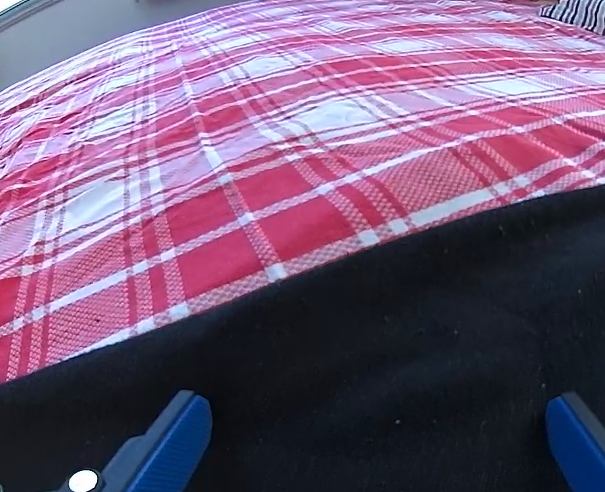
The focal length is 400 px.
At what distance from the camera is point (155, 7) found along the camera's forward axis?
1740 mm

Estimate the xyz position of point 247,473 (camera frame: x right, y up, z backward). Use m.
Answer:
(-0.017, -0.058, -0.092)

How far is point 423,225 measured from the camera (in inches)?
6.38

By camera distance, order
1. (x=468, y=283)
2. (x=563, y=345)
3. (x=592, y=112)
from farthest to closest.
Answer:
1. (x=592, y=112)
2. (x=468, y=283)
3. (x=563, y=345)

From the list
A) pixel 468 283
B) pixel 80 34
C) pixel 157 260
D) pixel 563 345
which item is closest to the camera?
pixel 563 345

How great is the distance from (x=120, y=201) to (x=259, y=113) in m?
0.120

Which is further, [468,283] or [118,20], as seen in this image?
[118,20]

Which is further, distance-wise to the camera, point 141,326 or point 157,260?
point 157,260

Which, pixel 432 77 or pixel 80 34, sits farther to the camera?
pixel 80 34

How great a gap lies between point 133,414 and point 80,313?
0.070 m

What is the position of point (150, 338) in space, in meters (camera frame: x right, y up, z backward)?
(-0.050, -0.028, -0.122)

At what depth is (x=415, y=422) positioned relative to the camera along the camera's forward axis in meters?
0.094

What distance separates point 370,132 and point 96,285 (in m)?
0.172

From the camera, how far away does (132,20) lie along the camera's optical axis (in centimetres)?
173.9

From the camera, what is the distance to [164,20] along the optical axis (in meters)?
1.797

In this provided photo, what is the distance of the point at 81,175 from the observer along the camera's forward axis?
26.2 centimetres

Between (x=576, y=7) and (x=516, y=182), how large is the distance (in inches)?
31.03

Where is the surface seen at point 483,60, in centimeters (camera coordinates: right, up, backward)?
(18.0, 20.0, -35.8)

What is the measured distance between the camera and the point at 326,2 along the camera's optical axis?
0.817m

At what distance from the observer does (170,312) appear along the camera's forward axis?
14.6cm

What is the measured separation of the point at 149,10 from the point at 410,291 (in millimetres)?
2230

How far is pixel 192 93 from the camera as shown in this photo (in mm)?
356

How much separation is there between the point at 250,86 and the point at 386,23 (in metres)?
0.321
